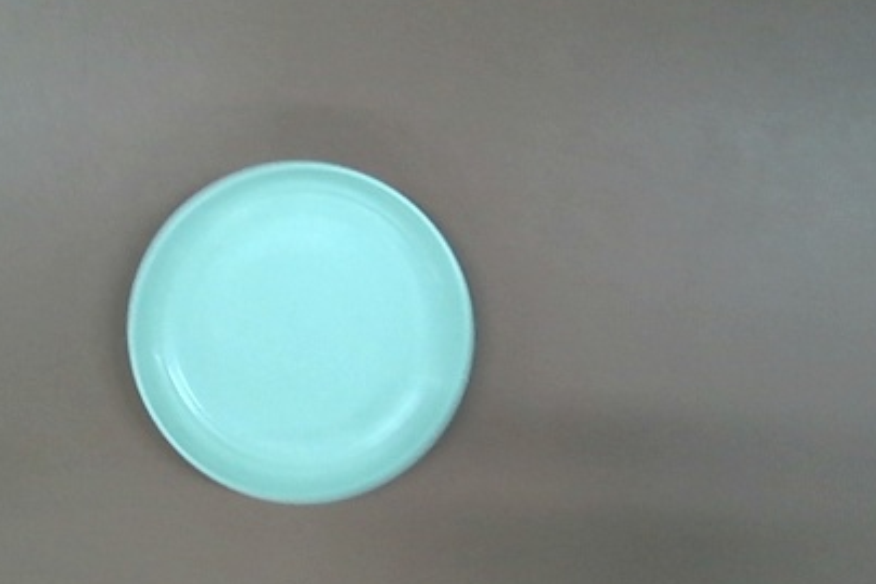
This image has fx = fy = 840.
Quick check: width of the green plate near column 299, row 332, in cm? 20.1cm
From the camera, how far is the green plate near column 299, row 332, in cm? 50.5cm
